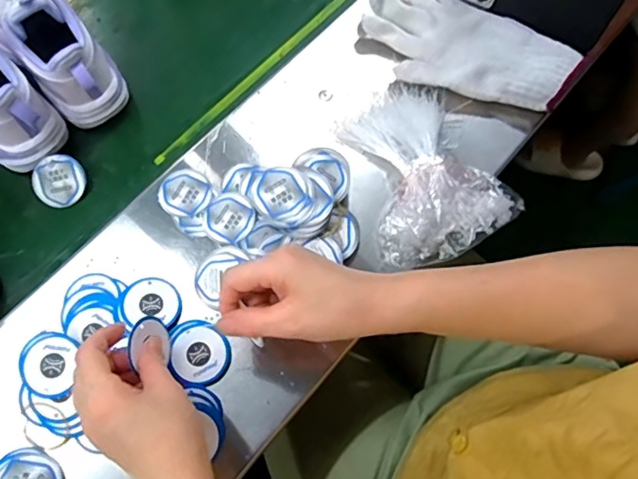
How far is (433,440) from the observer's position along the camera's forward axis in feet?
1.560

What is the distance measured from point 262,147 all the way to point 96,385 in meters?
0.266

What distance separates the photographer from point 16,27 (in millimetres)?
449

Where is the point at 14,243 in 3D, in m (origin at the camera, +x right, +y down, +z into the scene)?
(-0.291, 0.004, 0.477)

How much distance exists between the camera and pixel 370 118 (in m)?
0.505

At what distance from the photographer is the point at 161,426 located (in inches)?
12.78

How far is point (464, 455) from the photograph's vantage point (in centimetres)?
36.2

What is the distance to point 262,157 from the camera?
49.5 cm

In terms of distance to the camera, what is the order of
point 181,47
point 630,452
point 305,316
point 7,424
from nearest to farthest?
point 630,452
point 305,316
point 7,424
point 181,47

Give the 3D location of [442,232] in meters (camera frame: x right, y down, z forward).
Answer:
(0.108, -0.006, 0.464)

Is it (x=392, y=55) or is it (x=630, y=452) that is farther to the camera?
(x=392, y=55)

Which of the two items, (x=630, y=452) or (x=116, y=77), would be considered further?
(x=116, y=77)

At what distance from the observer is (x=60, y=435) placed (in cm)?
39.5

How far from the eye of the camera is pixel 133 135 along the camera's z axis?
52.7 centimetres

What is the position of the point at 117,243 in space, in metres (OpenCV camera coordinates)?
(-0.183, 0.003, 0.458)

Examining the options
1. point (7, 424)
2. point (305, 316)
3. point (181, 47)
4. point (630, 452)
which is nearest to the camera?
point (630, 452)

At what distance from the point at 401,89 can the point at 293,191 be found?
16.5cm

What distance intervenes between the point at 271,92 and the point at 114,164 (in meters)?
0.175

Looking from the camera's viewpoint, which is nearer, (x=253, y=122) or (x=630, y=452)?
(x=630, y=452)

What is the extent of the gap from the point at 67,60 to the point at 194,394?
306mm

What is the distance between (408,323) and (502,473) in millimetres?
111

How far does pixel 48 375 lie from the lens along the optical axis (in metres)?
0.403

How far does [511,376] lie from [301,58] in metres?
0.383
